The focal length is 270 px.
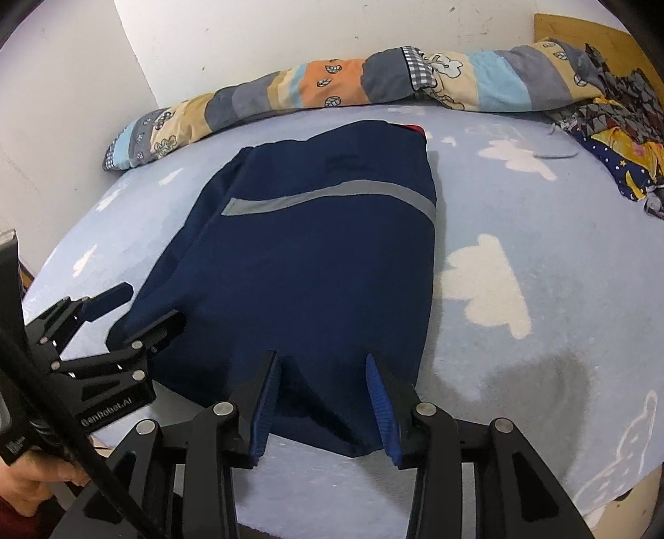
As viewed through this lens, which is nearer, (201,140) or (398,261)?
(398,261)

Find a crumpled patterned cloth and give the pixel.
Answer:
(622, 137)

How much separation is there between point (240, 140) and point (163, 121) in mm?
433

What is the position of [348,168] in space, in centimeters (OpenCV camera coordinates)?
(1.5, -9.3, 23.4)

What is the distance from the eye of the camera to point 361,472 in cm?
12.9

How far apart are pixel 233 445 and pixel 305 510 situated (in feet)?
0.385

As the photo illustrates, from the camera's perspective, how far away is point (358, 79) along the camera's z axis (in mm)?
525

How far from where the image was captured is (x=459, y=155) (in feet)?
1.078

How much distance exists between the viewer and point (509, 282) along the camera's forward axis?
0.184 m

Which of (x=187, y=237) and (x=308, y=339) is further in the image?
(x=187, y=237)

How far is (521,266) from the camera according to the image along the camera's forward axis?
0.191 meters

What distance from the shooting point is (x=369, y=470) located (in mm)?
130

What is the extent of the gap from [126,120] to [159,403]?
4.574 feet

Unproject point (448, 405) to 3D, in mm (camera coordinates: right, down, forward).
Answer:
(74, 83, 140)

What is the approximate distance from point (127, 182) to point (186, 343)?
930 mm

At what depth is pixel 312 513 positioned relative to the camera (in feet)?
0.377

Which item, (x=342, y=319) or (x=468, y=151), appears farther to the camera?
(x=468, y=151)

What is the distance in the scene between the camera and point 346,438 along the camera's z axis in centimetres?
13.0
